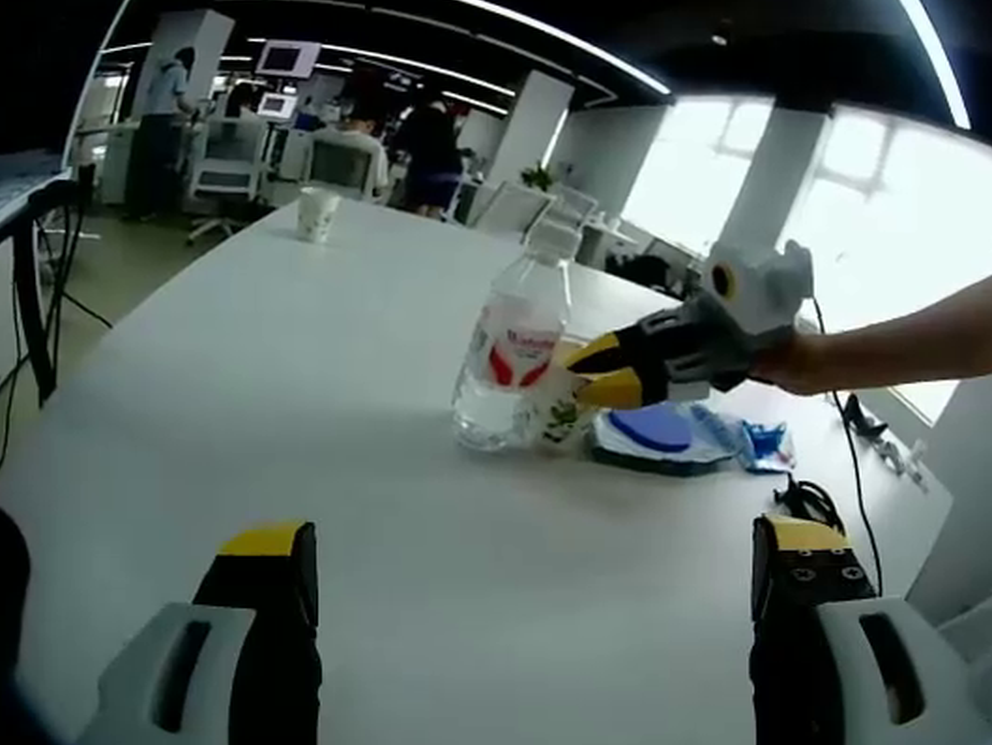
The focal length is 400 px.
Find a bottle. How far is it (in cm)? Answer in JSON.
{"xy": [525, 317], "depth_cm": 25.5}
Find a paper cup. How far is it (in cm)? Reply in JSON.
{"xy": [317, 206], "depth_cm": 53.8}
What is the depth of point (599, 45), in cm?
329.0
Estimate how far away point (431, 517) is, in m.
0.23
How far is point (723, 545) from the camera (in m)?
0.29
